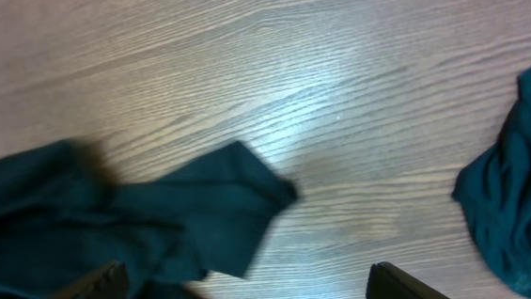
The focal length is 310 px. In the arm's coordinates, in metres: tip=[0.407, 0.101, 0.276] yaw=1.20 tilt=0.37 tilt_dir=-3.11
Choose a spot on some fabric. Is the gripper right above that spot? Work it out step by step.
Fabric: at (44, 223)
Where the gripper would land: (284, 174)
Offset right in the picture: about -0.323 m
Offset up in the picture: about -0.073 m
Picture right, in the arm's axes = (cos(yaw), sin(yaw)) = (cos(1.20), sin(1.20)) = (0.362, 0.932)
Picture up, in the arm's axes = (-sin(yaw), cos(yaw)) = (-0.932, 0.362)
Move = offset right * picture right + offset up * picture up = -0.323 * (0.362, 0.932) + (-0.073) * (-0.932, 0.362) = (-0.049, -0.327) m
Target = tip + move = (0.407, 0.101) + (-0.049, -0.327) = (0.358, -0.226) m
Distance to move = sqrt((-0.049)^2 + (-0.327)^2) = 0.331 m
Lined up (within 0.02 m)? 0.331 >= 0.02, so no
